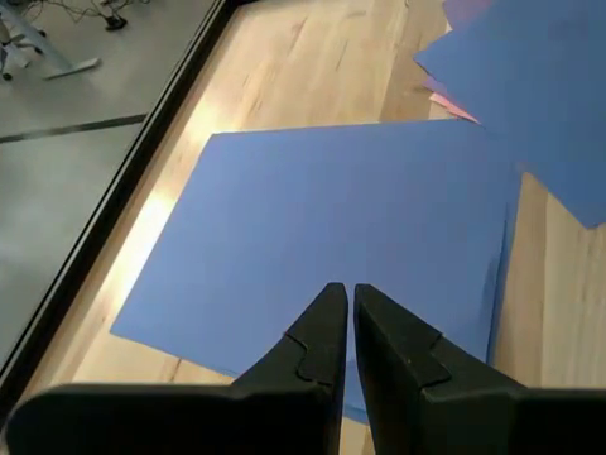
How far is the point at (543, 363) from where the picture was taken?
21.3cm
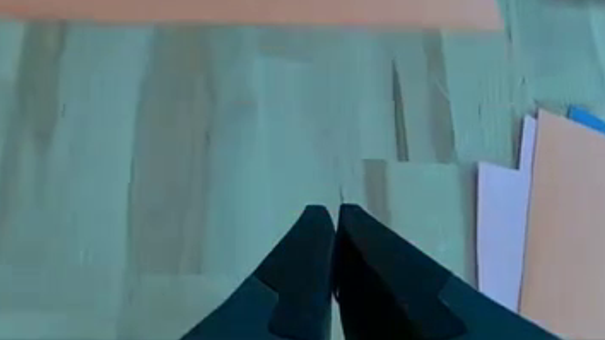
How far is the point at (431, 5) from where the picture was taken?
25.8cm
